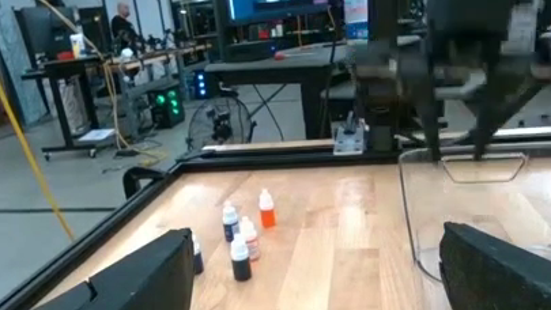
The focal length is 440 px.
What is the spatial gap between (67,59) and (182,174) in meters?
3.319

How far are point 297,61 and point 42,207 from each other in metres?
2.452

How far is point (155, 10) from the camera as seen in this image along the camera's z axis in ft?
16.745

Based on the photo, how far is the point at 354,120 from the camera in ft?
2.805

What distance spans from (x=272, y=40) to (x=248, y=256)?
3.298 feet

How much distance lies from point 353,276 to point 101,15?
405.1cm

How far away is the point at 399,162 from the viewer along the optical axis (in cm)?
72.0

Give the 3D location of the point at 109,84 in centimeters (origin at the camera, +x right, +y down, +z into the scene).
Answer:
(-143.9, -60.6, 380.4)

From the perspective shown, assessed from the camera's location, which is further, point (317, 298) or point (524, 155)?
point (524, 155)

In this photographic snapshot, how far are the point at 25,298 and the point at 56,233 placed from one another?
233.8cm

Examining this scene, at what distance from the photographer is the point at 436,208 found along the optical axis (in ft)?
1.844

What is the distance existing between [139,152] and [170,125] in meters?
0.829

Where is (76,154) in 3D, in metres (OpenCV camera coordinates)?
(-1.906, -0.006, 4.200)

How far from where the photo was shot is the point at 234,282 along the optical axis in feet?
1.473

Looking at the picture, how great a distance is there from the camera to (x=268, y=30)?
1.392 meters

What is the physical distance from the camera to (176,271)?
0.293 feet

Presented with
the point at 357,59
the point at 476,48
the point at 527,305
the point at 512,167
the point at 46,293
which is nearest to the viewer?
the point at 527,305

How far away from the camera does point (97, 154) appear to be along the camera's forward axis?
4094 mm

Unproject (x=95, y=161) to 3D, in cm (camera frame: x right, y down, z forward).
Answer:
(-160.5, 5.6, 391.4)

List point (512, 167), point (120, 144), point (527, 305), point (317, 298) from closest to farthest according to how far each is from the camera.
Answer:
point (527, 305) < point (317, 298) < point (512, 167) < point (120, 144)

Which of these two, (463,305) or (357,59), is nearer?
(463,305)

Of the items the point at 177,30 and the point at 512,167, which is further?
the point at 177,30

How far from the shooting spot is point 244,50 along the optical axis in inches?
49.98
